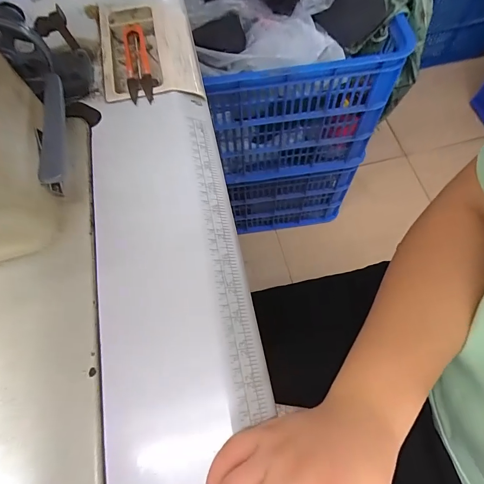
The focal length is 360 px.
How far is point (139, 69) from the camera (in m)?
0.387
